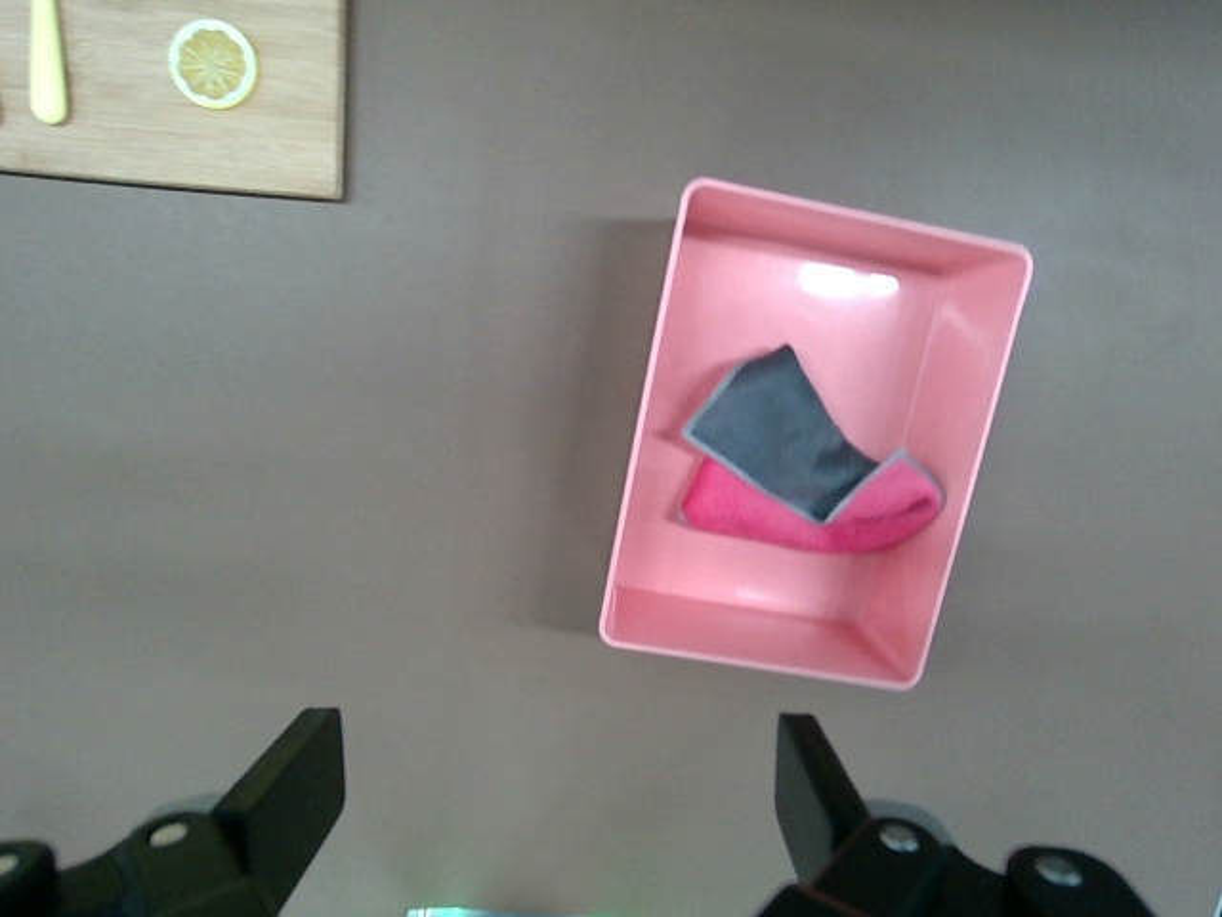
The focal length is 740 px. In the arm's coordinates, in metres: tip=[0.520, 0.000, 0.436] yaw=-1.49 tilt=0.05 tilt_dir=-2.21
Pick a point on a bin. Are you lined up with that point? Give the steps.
Bin: at (753, 639)
Going straight down, the gripper lands at: (574, 453)
Error right in the image ≈ 0.133 m
Error up in the image ≈ -0.136 m
Image right, in the arm's axes = (cos(yaw), sin(yaw)) = (cos(-1.49), sin(-1.49)) = (0.081, -0.997)
Image up, in the arm's axes = (-sin(yaw), cos(yaw)) = (0.997, 0.081)
Move = error right × image right + error up × image up = 0.133 × (0.081, -0.997) + (-0.136) × (0.997, 0.081) = (-0.125, -0.144) m
Goal = tip + move = (0.520, 0.000) + (-0.125, -0.144) = (0.395, -0.144) m
Distance to move = √((-0.125)² + (-0.144)²) = 0.191 m
Lined up (within 0.02 m)? 0.191 ≥ 0.02, so no
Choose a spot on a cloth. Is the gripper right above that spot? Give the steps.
Cloth: at (800, 469)
Going straight down, the gripper lands at: (574, 453)
Error right in the image ≈ 0.177 m
Error up in the image ≈ -0.011 m
Image right, in the arm's axes = (cos(yaw), sin(yaw)) = (cos(-1.49), sin(-1.49)) = (0.081, -0.997)
Image up, in the arm's axes = (-sin(yaw), cos(yaw)) = (0.997, 0.081)
Move = error right × image right + error up × image up = 0.177 × (0.081, -0.997) + (-0.011) × (0.997, 0.081) = (0.003, -0.177) m
Goal = tip + move = (0.520, 0.000) + (0.003, -0.177) = (0.523, -0.177) m
Distance to move = √(0.003² + (-0.177)²) = 0.177 m
Lined up (within 0.02 m)? 0.177 ≥ 0.02, so no
